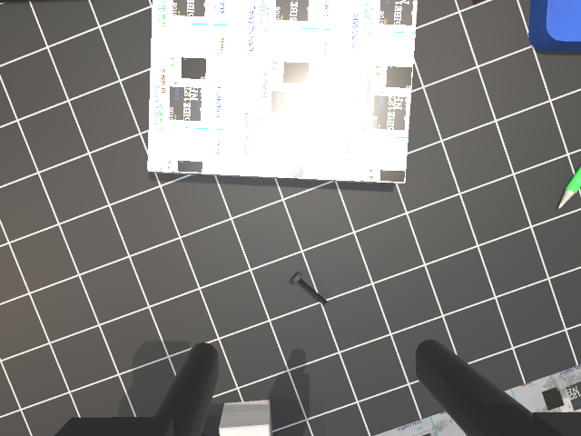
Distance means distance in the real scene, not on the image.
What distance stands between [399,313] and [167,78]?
0.29 metres

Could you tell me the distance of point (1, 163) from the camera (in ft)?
1.12

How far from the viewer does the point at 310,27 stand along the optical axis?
0.32 meters

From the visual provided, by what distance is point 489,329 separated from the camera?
0.38m

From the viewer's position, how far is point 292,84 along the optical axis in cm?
32.5

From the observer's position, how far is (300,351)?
367 millimetres

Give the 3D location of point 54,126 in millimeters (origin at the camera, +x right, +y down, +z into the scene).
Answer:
(-212, -82, 343)

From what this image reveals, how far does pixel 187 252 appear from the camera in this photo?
14.01 inches

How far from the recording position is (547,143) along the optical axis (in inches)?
14.45

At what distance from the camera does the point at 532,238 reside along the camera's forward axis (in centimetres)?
37.2

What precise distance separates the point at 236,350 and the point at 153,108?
226 mm

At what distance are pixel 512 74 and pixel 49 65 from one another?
1.344 ft

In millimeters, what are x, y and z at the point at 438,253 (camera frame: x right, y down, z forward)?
(132, 32, 368)

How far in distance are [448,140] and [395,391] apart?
0.767 ft
